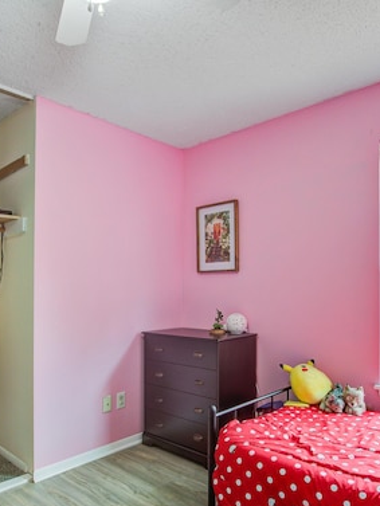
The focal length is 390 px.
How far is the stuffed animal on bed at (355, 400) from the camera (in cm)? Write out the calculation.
Edge pixels: (355, 387), (355, 415)
True size ~ 17.2 cm
Size in pixels = 415 - 387 = 28 px
Distance from the camera = focal length * true size / size in pixels = 390 * 17.2 / 28 = 239.6 cm
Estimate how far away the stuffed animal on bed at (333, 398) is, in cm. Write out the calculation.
Edge pixels: (336, 384), (336, 413)
True size ~ 17.8 cm
Size in pixels = 413 - 384 = 29 px
Distance from the camera = focal length * true size / size in pixels = 390 * 17.8 / 29 = 239.4 cm
